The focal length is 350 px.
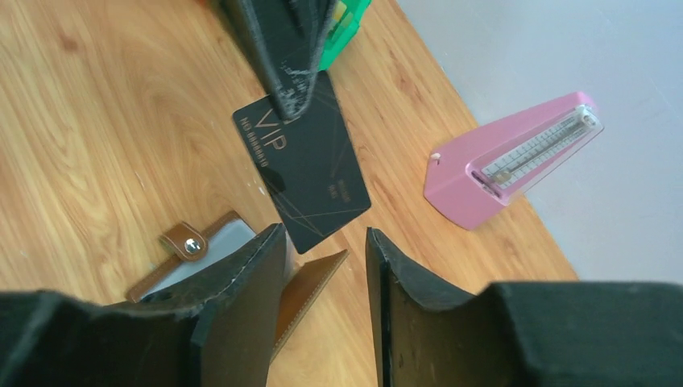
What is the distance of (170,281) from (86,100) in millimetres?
162

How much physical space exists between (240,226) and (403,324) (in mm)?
238

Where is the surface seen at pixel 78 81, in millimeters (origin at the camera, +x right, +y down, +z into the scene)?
(-209, -89, 275)

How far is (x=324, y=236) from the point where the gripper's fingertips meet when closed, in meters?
0.046

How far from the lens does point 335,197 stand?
192 millimetres

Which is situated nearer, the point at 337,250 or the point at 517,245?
the point at 337,250

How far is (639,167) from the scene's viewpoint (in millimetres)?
515

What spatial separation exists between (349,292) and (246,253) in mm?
240

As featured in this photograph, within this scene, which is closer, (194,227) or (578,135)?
(194,227)

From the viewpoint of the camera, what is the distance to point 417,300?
6.8 cm

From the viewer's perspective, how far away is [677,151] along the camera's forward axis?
48.3 cm

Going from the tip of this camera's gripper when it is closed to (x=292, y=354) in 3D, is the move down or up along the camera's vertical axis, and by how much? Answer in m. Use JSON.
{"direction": "down", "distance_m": 0.112}

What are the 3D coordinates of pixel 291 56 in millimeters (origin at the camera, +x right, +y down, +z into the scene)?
(-20, -59, 151)

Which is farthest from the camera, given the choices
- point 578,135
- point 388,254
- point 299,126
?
point 578,135

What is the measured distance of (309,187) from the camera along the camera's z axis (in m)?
0.183

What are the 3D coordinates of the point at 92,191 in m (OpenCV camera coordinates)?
(-0.177, 0.000, 0.247)

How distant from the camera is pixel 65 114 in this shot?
259mm

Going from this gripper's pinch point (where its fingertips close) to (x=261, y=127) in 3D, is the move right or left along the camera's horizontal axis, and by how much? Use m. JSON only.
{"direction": "left", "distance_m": 0.030}

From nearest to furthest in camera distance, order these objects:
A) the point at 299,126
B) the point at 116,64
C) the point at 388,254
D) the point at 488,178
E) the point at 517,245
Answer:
the point at 388,254, the point at 299,126, the point at 116,64, the point at 488,178, the point at 517,245

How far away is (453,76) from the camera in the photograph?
66.5 cm

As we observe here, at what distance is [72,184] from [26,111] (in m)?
0.063

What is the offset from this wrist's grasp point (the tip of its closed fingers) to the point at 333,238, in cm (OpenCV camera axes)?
(0.2, 2.9, 20.0)

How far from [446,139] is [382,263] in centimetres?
50.5

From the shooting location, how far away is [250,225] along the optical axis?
30.3 centimetres

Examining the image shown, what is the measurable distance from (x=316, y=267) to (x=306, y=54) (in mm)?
177

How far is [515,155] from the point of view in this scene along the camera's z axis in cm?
39.9

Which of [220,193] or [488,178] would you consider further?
[488,178]
